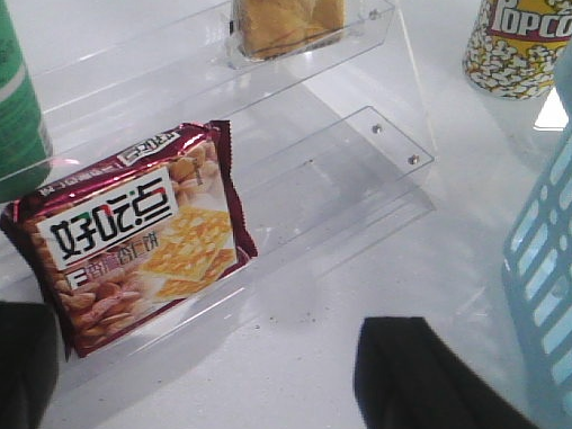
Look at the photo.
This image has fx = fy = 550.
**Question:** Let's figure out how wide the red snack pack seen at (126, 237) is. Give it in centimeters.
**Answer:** 14 centimeters

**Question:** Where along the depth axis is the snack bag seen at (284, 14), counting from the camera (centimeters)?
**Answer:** 38 centimeters

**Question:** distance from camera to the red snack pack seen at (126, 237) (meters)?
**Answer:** 0.33 meters

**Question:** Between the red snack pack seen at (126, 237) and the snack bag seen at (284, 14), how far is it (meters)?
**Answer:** 0.19 meters

